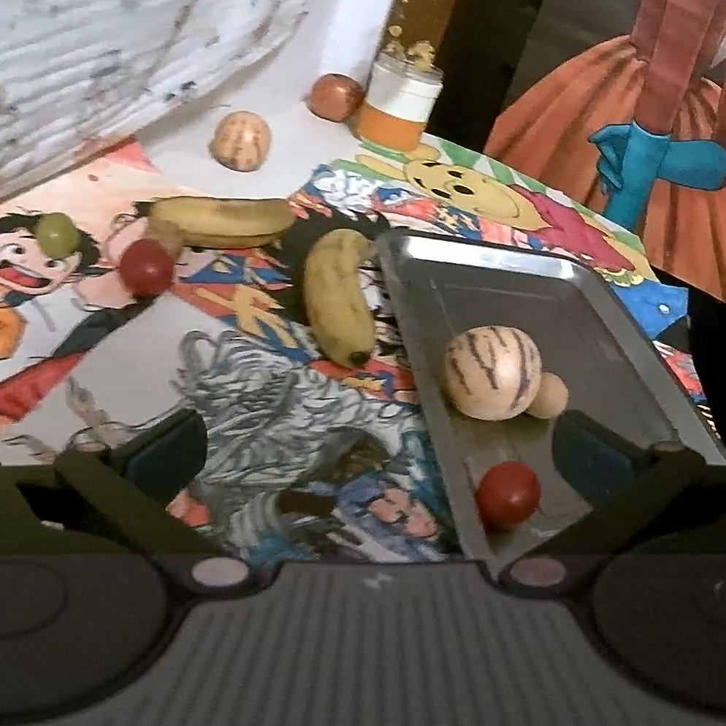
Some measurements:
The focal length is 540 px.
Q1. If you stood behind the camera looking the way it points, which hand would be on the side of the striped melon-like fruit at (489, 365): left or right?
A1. right

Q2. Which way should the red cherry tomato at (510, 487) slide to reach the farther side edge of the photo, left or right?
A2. left

